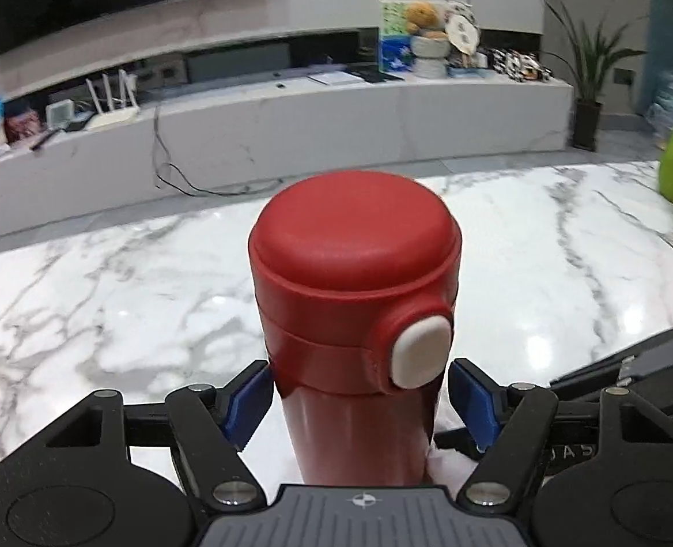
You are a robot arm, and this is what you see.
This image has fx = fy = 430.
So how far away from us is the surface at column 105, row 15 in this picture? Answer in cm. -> It's about 119.2 cm away.
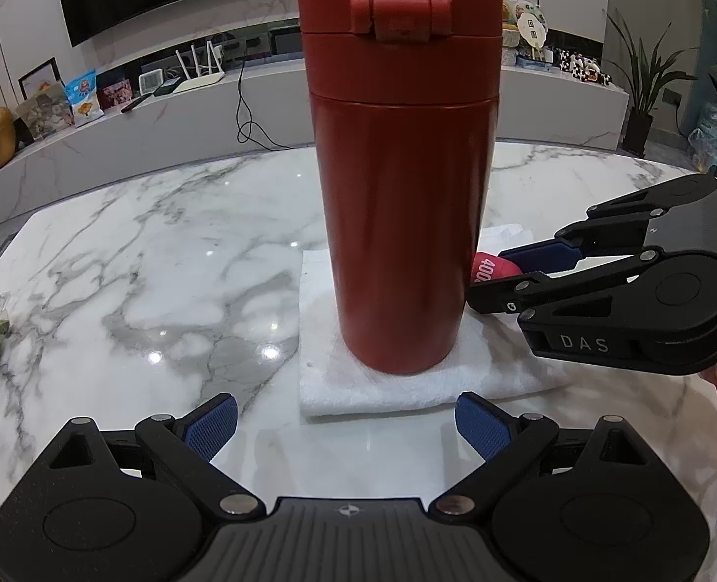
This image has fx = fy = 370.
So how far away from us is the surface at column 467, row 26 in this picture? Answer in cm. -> It's about 7.5 cm away.
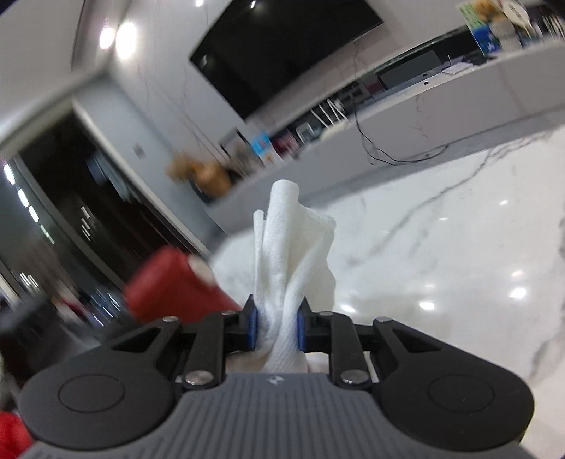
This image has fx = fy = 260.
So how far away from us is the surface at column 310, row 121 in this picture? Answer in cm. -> It's about 167.6 cm away.
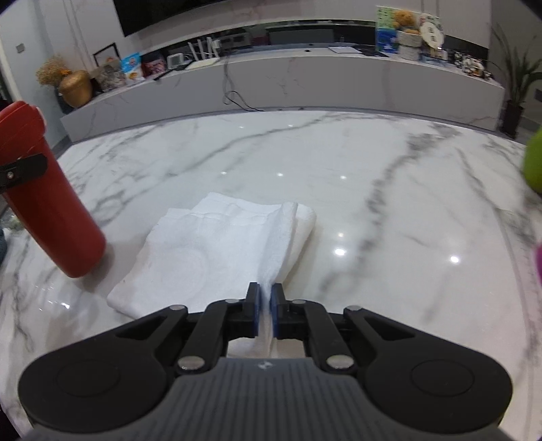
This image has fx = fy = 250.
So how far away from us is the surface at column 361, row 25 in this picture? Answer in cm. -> It's about 106.1 cm away.
